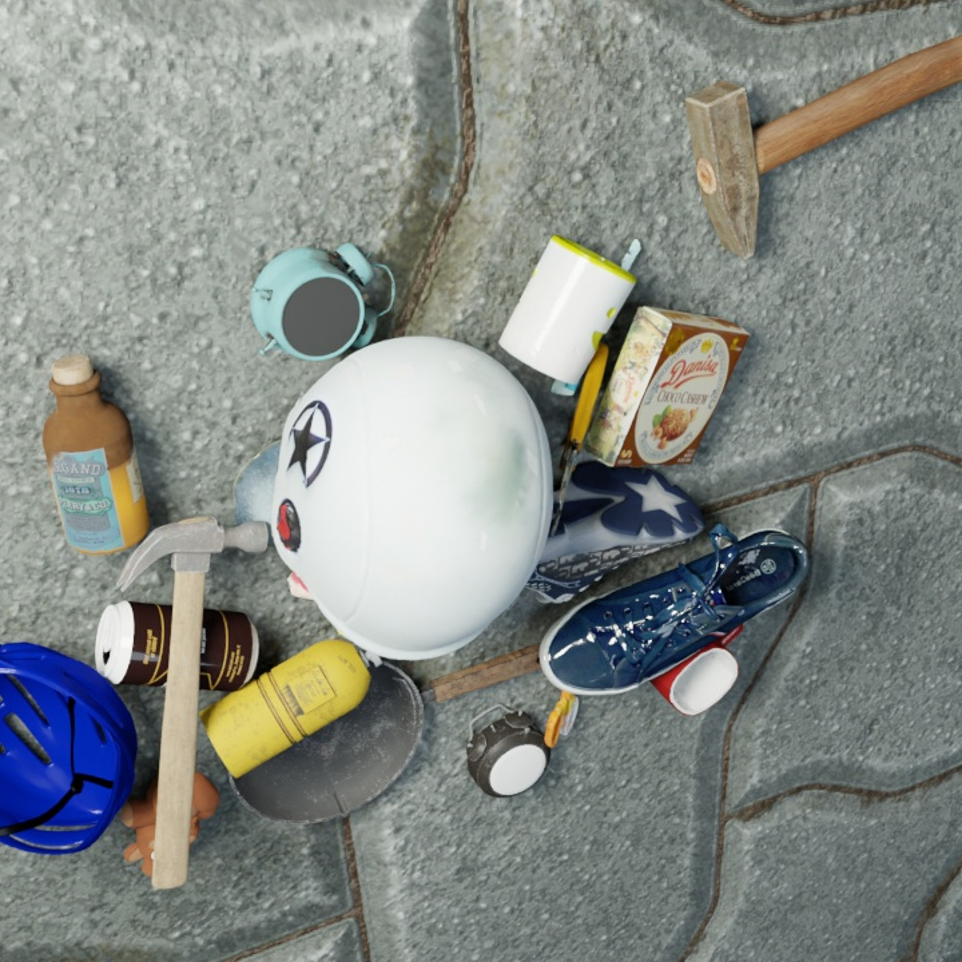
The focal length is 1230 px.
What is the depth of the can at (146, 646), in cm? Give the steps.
Edge pixels: (95, 640), (259, 652)
True span: about 14.5 cm
Apparent span = sqrt((259 - 95)^2 + (652 - 640)^2) = 164 px
Distance = focal length * true span / apparent span = 1230 * 14.5 / 164 = 108.8 cm
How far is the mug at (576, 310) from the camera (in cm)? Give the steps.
Edge pixels: (597, 253), (537, 371)
True span: about 11.6 cm
Apparent span = sqrt((597 - 537)^2 + (371 - 253)^2) = 132 px
Distance = focal length * true span / apparent span = 1230 * 11.6 / 132 = 108.1 cm
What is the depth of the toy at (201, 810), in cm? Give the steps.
Edge pixels: (124, 858), (215, 787)
True span: about 11.1 cm
Apparent span = sqrt((215 - 124)^2 + (858 - 787)^2) = 115 px
Distance = focal length * true span / apparent span = 1230 * 11.1 / 115 = 118.7 cm
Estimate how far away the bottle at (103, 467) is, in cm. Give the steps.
Edge pixels: (69, 355), (114, 553)
True span: about 16.0 cm
Apparent span = sqrt((114 - 69)^2 + (553 - 355)^2) = 203 px
Distance = focal length * true span / apparent span = 1230 * 16.0 / 203 = 96.9 cm
